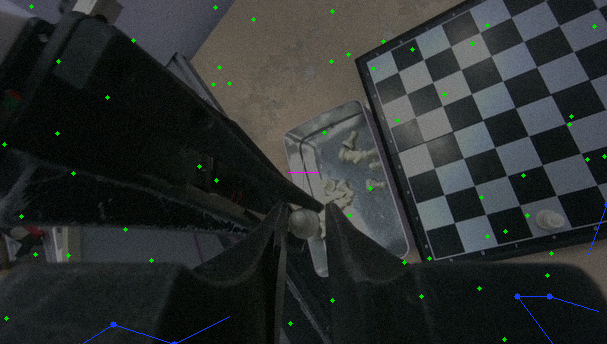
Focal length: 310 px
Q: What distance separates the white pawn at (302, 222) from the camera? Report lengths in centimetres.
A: 14.9 centimeters
